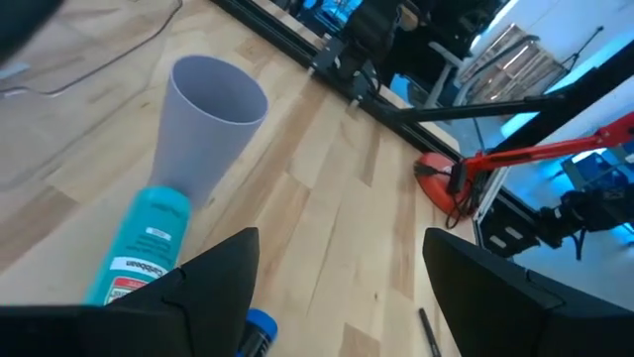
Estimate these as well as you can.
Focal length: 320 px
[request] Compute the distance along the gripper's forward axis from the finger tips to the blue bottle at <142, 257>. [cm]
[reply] 9.1 cm.
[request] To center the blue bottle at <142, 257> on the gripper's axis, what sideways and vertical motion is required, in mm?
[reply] 132 mm left, 68 mm down.
